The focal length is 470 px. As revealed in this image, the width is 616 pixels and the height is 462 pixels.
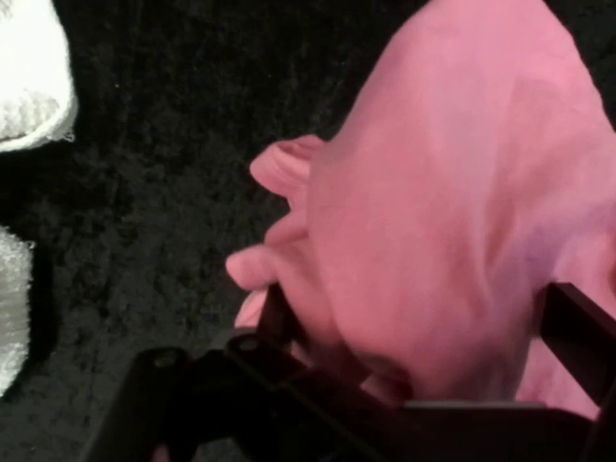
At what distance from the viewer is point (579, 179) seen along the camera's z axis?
13.5cm

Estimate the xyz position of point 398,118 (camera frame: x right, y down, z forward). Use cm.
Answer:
(2.4, -3.0, 12.4)

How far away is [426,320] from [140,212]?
147 millimetres

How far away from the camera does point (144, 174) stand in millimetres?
213

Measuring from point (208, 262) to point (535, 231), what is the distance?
0.466 ft

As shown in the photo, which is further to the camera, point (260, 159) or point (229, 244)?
point (229, 244)

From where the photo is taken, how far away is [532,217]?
0.131m

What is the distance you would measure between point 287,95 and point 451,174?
99 mm

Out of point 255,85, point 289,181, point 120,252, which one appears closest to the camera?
point 289,181

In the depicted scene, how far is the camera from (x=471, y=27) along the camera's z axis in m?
0.137

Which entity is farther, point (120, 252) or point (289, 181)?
point (120, 252)

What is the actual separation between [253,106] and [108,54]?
65mm

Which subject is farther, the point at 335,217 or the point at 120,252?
the point at 120,252

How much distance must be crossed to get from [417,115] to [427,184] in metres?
0.018

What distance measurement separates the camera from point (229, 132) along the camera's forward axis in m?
0.205

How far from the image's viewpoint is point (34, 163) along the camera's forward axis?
0.218m

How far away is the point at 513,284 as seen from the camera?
128 mm

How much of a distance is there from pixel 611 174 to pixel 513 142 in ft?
0.103

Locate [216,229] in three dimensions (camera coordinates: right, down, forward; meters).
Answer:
(-0.041, -0.001, 0.216)

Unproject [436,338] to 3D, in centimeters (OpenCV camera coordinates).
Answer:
(3.3, 2.8, 12.1)

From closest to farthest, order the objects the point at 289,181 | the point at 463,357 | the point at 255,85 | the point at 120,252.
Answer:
1. the point at 463,357
2. the point at 289,181
3. the point at 255,85
4. the point at 120,252

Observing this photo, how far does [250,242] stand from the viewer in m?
0.215

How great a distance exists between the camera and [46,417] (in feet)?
0.816
